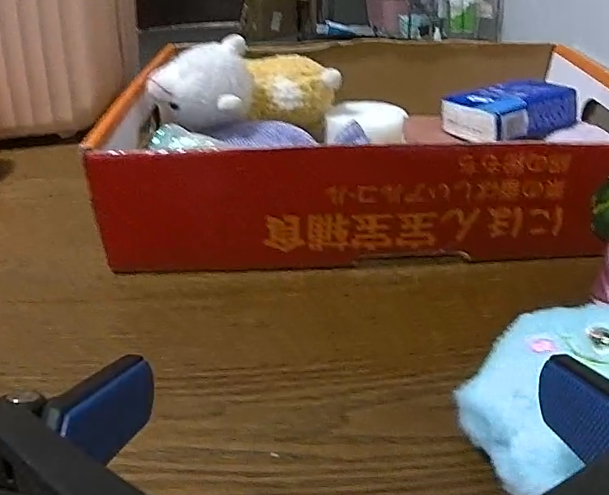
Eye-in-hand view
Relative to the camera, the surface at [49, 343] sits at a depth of 0.269 m.
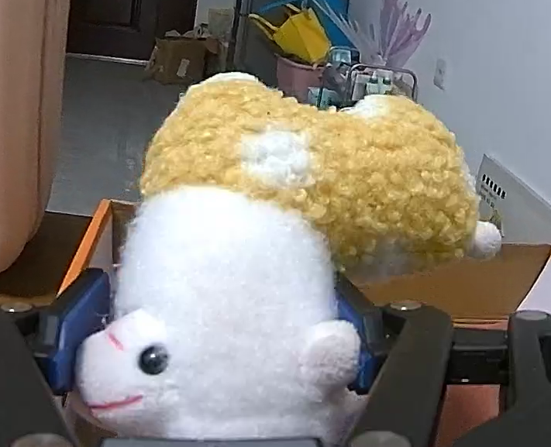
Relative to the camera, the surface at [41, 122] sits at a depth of 0.353 m.
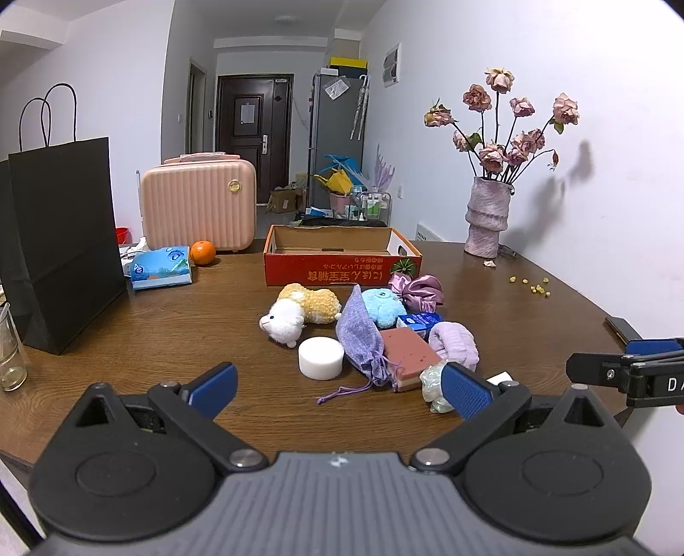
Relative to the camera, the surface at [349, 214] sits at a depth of 2.754 m.
